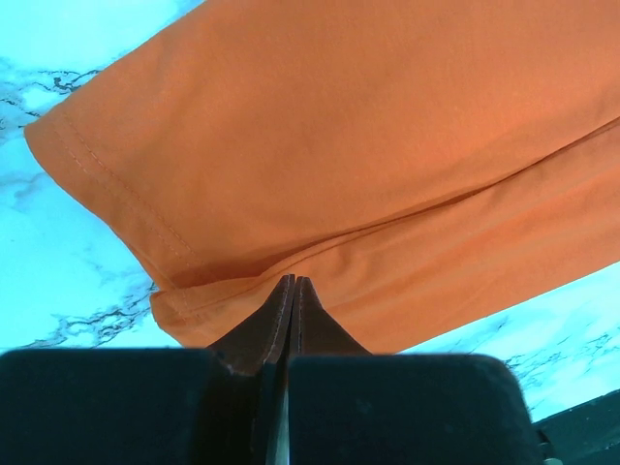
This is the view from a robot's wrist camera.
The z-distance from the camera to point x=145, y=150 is 0.158m.
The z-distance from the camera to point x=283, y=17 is 0.146m.
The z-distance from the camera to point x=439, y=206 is 0.193m.
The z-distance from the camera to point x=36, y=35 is 0.138m.
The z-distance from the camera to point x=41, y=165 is 0.152m.
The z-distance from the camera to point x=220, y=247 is 0.183m.
